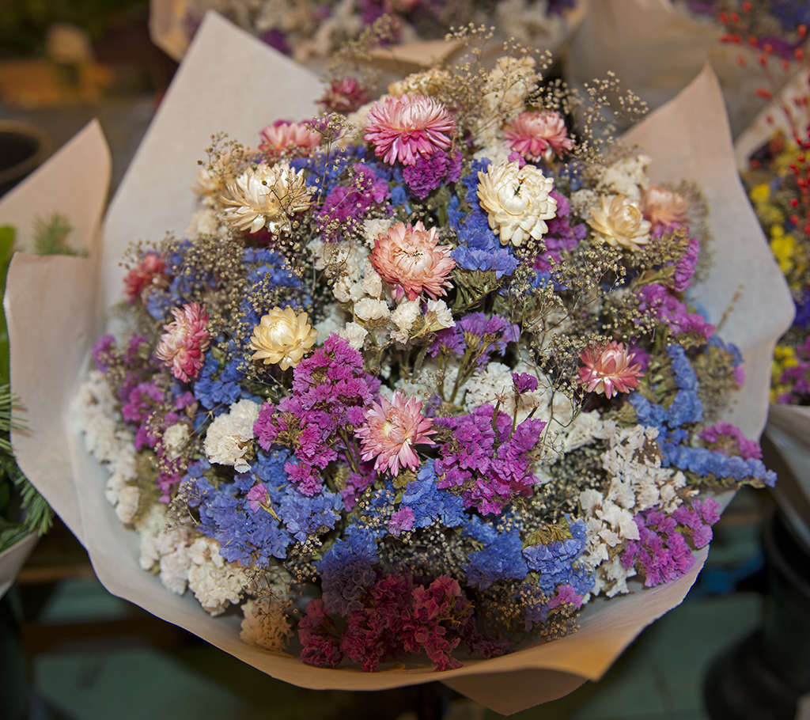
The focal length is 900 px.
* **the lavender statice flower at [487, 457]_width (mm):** 55
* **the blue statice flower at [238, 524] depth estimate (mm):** 421
